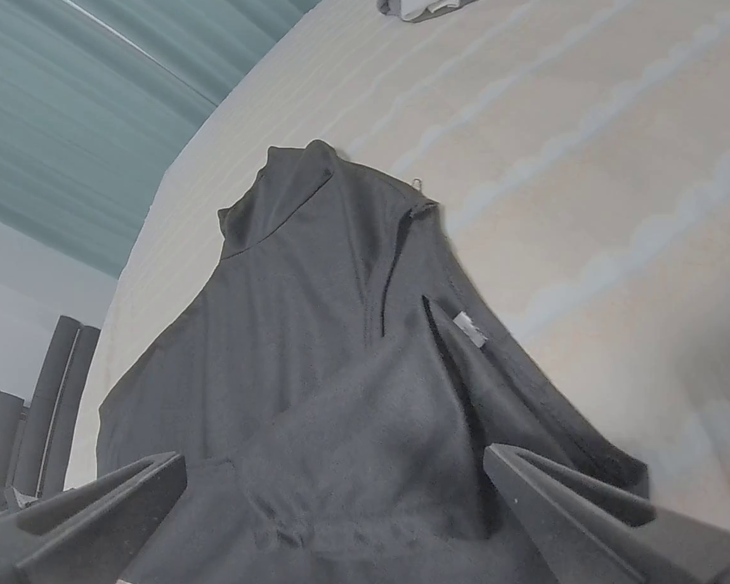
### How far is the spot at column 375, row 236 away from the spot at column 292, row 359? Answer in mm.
Best guess: 106 mm.

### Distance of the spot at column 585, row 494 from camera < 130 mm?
Yes

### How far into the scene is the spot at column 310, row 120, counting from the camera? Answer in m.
Depth: 0.411 m.

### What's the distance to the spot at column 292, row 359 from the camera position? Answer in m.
Approximately 0.230 m.

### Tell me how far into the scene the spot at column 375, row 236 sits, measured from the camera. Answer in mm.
It's 228 mm away.

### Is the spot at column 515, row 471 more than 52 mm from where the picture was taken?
Yes

